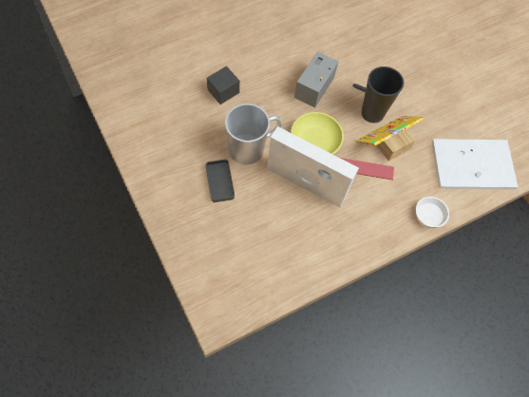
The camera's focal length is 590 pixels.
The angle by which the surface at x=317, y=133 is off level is 1 degree.
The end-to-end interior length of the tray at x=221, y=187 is 79 mm.
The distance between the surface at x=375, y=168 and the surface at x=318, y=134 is 131 mm.
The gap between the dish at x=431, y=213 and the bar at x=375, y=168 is 66 mm.
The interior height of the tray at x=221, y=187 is 11 mm.
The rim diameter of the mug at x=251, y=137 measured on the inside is 76 mm.
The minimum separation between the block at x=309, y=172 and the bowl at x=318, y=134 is 29 mm.
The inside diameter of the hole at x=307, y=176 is 47 mm.
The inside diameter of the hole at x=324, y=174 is 28 mm.
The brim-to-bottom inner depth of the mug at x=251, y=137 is 98 mm.
